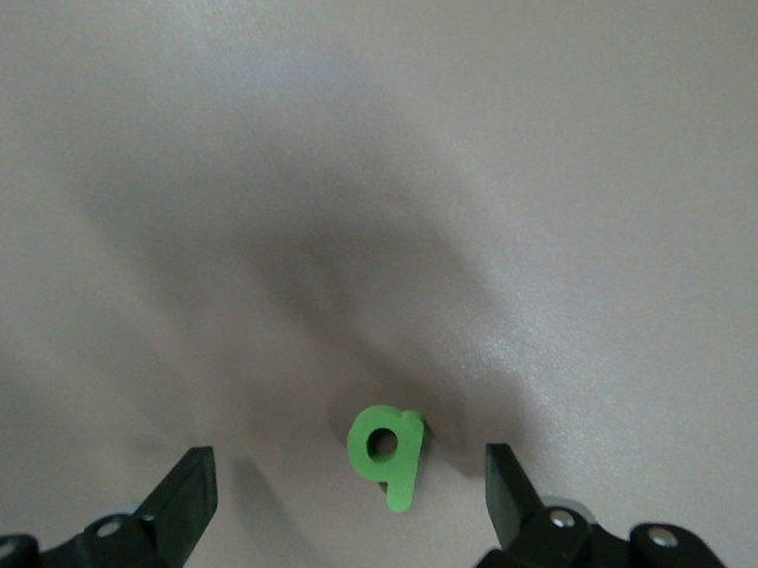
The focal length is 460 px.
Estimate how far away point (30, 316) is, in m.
0.16
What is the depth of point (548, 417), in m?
0.15
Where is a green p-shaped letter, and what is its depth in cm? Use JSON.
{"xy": [396, 468], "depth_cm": 14.9}
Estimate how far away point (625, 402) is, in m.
0.15
